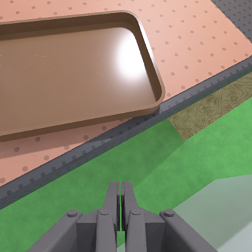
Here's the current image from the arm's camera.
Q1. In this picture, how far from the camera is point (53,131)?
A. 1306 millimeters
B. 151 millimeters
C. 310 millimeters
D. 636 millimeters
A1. B

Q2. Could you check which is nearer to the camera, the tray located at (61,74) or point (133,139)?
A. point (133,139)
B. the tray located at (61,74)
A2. B

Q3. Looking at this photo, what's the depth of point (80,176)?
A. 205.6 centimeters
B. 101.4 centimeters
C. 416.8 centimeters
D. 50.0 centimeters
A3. B

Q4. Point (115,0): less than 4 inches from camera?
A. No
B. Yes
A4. A

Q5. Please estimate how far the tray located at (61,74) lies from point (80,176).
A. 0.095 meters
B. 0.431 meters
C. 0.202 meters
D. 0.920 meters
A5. D

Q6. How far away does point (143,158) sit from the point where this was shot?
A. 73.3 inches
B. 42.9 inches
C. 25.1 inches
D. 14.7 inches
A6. B

